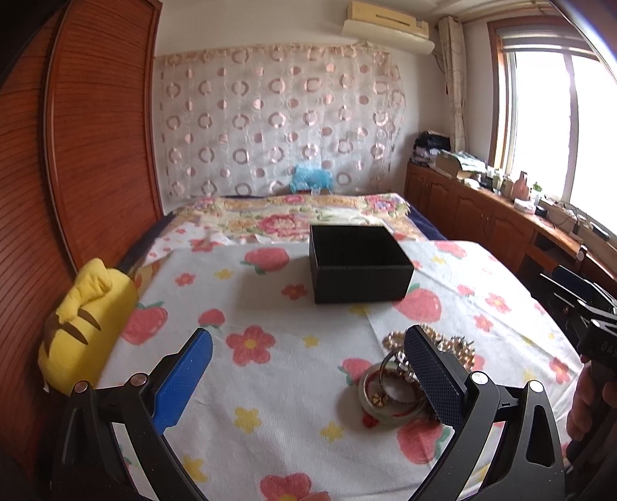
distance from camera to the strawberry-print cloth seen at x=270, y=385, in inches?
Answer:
8.1
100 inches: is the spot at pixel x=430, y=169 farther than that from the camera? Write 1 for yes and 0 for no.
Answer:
0
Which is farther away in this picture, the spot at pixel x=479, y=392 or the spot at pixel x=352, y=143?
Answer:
spot at pixel x=352, y=143
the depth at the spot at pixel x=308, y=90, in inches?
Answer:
66.1
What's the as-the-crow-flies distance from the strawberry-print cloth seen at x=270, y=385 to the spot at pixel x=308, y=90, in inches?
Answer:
86.2
